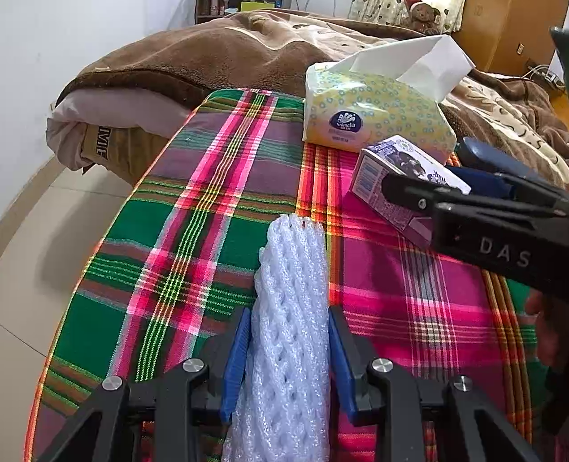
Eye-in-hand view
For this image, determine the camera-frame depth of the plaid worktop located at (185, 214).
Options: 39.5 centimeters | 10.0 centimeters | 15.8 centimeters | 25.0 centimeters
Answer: 15.8 centimeters
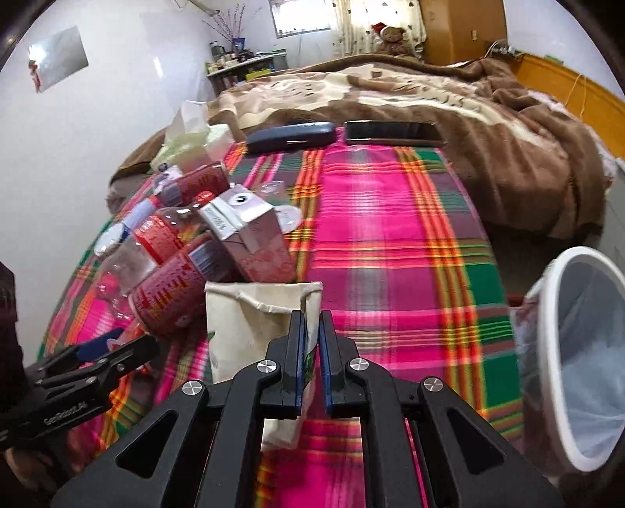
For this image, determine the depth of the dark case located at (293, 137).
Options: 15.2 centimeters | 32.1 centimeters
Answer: 32.1 centimeters
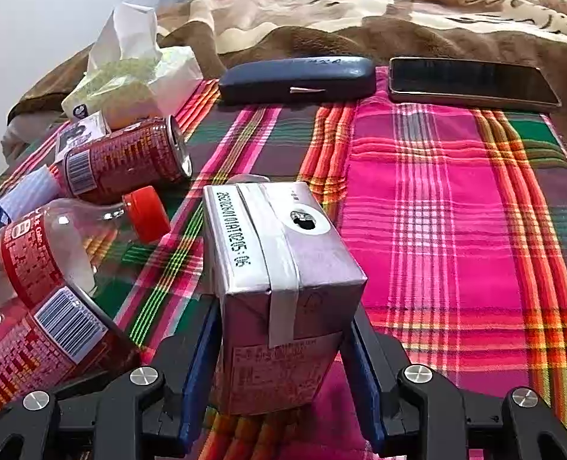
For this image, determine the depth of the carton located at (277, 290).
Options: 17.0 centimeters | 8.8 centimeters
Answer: 8.8 centimeters
